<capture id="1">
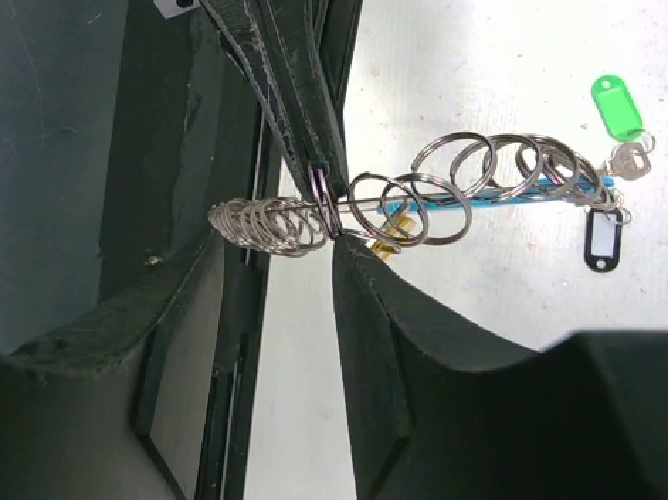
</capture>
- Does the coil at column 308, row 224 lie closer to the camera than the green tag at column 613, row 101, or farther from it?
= closer
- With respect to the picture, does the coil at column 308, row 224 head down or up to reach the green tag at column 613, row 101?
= up
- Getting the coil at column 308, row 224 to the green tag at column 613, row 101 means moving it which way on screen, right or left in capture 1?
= right
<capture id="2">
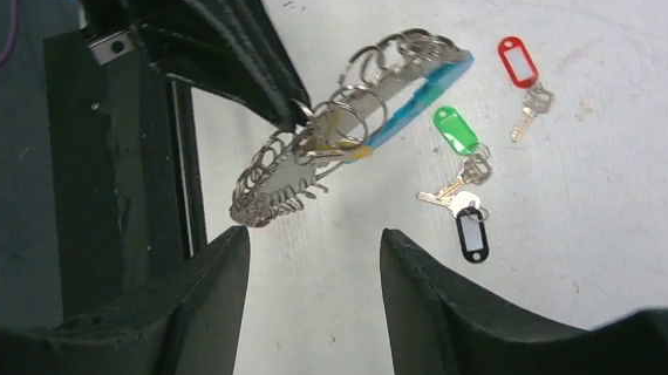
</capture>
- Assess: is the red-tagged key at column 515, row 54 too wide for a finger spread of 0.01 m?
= Yes.
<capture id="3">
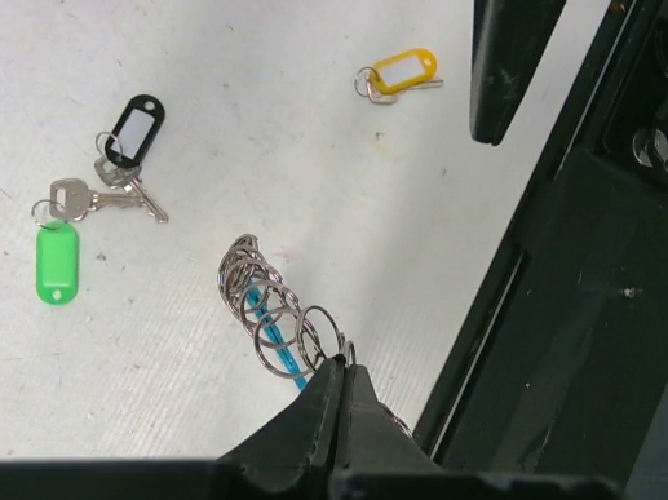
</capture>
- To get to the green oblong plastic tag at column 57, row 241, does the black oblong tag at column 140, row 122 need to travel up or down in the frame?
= down
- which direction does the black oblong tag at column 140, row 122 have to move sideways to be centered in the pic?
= right
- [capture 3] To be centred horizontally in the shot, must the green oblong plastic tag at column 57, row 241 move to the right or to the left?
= right
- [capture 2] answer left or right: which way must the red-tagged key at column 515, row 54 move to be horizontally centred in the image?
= left
